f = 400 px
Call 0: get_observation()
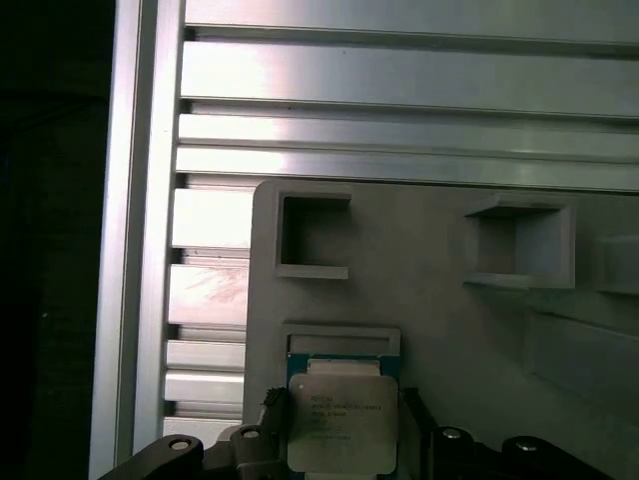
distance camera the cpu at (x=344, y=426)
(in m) 0.153 meters.
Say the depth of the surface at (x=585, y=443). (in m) 0.199 meters.
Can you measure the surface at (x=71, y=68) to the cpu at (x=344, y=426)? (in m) 1.249 meters.
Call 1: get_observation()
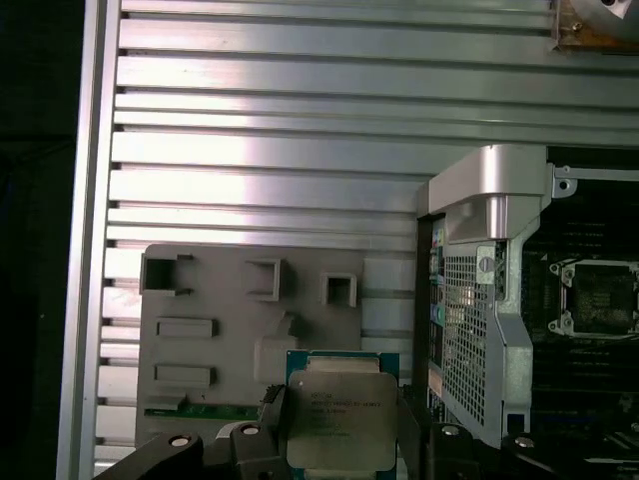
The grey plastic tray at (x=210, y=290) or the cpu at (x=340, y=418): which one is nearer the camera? The cpu.
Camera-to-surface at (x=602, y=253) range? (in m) 0.379 meters.
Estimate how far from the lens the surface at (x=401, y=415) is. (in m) 0.144 meters.
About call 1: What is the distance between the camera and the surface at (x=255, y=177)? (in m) 0.403 meters.
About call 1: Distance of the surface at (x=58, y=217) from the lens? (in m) 1.223 meters.
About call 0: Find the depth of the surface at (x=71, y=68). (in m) 1.052 meters.
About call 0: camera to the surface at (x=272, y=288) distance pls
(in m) 0.201 meters.
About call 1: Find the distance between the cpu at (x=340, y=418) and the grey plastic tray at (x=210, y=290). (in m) 0.267 meters.
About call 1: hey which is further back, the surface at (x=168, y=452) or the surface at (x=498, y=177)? The surface at (x=498, y=177).
